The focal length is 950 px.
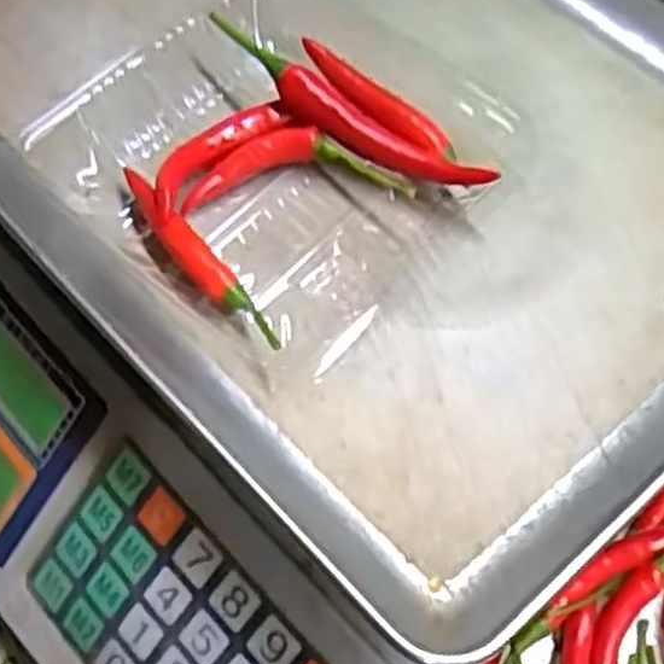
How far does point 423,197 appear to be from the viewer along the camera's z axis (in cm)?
30.8

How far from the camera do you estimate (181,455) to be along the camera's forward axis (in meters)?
0.30

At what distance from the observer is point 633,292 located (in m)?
0.29

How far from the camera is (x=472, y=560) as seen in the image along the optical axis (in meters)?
0.25

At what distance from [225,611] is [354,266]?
0.11 m

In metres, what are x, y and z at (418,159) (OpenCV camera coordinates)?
(0.027, -0.053, 0.299)

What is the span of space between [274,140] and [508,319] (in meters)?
0.10

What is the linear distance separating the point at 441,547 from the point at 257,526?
60mm

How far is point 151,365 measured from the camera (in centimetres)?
27.9

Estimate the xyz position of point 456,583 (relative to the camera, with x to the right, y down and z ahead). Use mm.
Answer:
(33, 66, 250)

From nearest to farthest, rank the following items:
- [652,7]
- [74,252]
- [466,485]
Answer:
[466,485]
[74,252]
[652,7]

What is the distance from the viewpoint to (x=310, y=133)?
307 mm

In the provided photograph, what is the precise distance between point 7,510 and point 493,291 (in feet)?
0.61

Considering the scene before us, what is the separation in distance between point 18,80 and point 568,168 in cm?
19.9

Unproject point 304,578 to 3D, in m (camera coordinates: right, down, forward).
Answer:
(-0.008, 0.073, 0.278)

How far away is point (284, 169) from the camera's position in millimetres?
312

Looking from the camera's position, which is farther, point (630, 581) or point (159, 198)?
point (630, 581)

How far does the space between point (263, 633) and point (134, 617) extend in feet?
0.16

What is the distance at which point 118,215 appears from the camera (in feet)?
1.00

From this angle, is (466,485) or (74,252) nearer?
(466,485)

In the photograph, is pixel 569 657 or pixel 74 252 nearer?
pixel 74 252

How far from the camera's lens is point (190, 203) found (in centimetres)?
30.8

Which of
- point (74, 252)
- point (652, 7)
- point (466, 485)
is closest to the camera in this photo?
point (466, 485)
